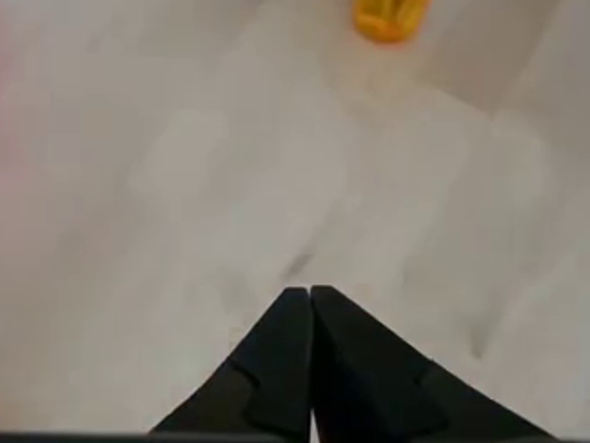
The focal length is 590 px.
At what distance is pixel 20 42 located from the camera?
12.22 inches

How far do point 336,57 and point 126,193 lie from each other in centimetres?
13.5

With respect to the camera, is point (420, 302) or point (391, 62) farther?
point (391, 62)

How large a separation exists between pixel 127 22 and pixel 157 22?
1.6cm

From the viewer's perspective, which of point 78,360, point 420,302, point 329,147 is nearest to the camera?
point 78,360

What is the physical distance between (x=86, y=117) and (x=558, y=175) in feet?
0.790

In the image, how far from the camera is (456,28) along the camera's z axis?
0.333 m

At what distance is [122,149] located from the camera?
292 millimetres

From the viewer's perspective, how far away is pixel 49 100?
11.76 inches

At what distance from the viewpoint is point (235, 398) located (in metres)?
0.064

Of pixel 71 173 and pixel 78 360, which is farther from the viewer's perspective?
pixel 71 173

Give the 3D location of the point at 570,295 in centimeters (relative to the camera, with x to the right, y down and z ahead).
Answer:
(12.5, 3.4, 28.4)

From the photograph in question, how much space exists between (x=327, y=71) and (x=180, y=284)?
0.454 feet

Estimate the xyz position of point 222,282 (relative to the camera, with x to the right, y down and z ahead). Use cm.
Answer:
(-3.4, 2.8, 27.2)

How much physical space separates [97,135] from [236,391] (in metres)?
0.255

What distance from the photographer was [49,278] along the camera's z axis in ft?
0.873

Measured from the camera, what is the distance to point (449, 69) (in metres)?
0.323

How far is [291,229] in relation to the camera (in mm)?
284

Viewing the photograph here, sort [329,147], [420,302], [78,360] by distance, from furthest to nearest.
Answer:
[329,147], [420,302], [78,360]

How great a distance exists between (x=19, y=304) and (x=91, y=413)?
61mm

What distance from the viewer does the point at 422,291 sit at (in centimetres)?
27.9

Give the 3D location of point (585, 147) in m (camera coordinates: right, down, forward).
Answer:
(0.145, -0.037, 0.312)

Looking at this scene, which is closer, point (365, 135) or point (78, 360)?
point (78, 360)
